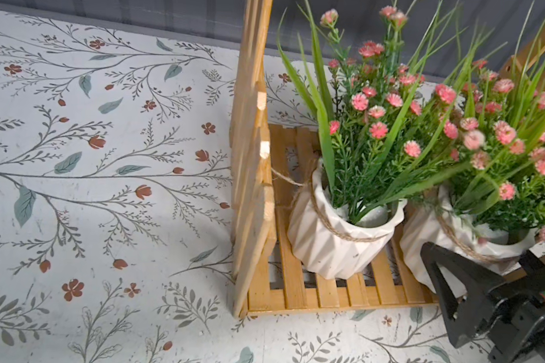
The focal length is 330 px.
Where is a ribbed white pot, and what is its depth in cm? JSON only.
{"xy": [331, 256], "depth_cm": 28.9}
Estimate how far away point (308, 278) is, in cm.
32.4
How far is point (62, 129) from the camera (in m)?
0.344
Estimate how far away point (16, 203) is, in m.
0.298
